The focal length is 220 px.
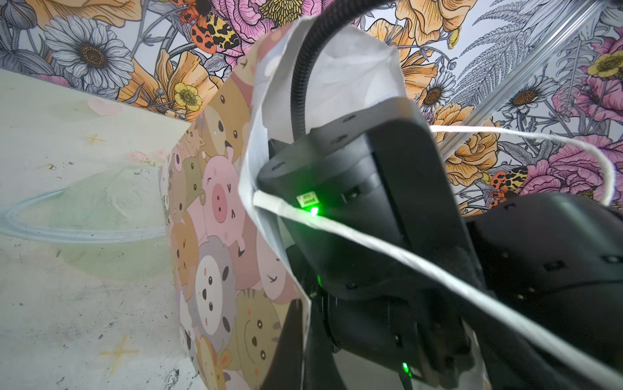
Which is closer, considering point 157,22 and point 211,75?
point 157,22

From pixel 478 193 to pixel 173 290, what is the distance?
0.877m

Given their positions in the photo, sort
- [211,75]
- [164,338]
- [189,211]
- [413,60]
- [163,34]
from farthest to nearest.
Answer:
[413,60]
[211,75]
[163,34]
[164,338]
[189,211]

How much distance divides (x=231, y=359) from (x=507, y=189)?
2.818ft

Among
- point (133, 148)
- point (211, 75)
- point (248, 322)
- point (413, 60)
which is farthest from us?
point (413, 60)

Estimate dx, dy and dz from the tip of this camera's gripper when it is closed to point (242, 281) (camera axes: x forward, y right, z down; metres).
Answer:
(0.027, -0.035, -0.002)

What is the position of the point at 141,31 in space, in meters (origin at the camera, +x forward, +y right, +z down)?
(0.408, -0.306, -0.276)

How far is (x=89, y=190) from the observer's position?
0.998 ft

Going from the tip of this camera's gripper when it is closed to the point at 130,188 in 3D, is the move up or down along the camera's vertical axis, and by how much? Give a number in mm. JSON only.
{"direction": "up", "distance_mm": 50}

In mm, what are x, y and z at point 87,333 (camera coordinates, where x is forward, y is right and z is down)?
(215, -214, 134)

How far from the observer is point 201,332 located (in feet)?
0.560

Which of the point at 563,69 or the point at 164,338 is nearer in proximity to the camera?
the point at 164,338

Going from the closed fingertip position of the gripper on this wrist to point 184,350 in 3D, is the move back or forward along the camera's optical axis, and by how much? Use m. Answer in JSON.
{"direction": "forward", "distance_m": 0.144}

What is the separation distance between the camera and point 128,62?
434 millimetres

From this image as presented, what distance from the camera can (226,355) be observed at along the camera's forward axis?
0.139 m

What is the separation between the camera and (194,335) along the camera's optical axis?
188mm

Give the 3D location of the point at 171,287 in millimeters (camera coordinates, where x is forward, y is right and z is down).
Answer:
(272, -166, 115)

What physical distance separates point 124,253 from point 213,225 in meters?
0.209

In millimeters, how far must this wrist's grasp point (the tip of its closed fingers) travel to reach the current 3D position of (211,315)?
95

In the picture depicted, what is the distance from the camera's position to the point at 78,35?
0.392 metres

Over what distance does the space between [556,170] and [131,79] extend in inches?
41.70

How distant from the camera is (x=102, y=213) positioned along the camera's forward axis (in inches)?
11.53

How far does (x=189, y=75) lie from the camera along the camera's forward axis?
475 millimetres

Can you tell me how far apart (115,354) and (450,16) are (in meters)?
0.813

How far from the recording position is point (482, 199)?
71.7 centimetres

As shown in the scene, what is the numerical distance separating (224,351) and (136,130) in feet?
1.423

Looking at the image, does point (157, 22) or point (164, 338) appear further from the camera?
point (157, 22)
